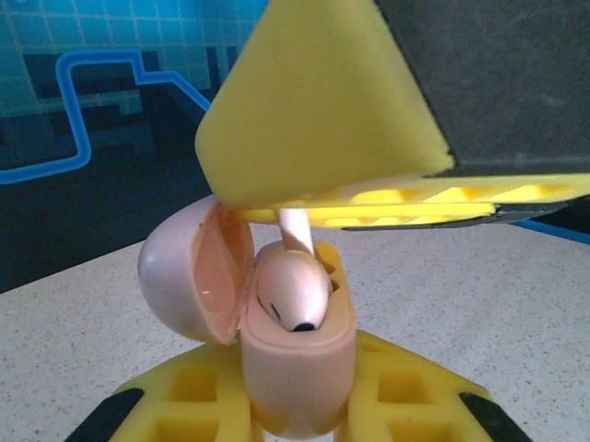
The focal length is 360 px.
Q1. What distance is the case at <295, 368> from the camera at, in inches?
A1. 2.1 inches

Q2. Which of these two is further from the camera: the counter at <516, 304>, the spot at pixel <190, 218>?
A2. the counter at <516, 304>

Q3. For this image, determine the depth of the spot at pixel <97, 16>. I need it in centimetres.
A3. 48.1 centimetres

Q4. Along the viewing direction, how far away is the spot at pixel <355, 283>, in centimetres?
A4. 47.6 centimetres

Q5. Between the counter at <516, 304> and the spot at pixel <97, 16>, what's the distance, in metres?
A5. 0.654 metres

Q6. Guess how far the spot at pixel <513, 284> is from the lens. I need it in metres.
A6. 0.458 metres

